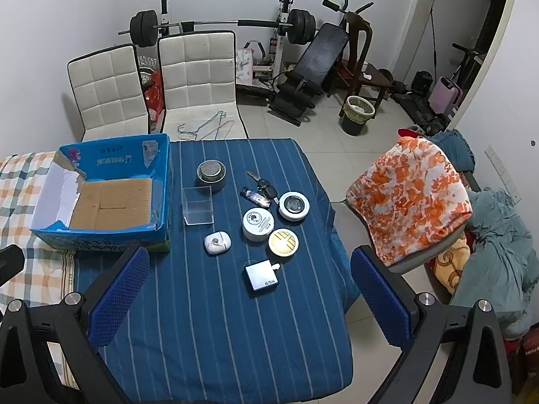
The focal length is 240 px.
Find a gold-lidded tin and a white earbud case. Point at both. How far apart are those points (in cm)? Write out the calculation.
Gold-lidded tin: at (283, 242), depth ≈ 50.5 cm
White earbud case: at (217, 242), depth ≈ 50.2 cm
Difference across the image ≈ 14.2 cm
Depth difference = 50.5 - 50.2 = 0.3 cm
Total distance = √(difference across the image² + depth difference²) = √(14.2² + 0.3²) = 14.2 cm
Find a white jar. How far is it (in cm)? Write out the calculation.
Pixel: (258, 223)
Edge pixels: (258, 208), (258, 242)
Size in pixels = 242 - 208 = 34 px
Actual size ≈ 7.6 cm
Depth = focal length × actual size / size in pixels = 240 × 7.6 / 34 = 53.6 cm
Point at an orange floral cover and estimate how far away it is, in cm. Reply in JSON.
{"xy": [415, 199], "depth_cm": 65.4}
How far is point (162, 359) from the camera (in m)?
0.348
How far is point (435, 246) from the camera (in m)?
0.542
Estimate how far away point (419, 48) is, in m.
2.125
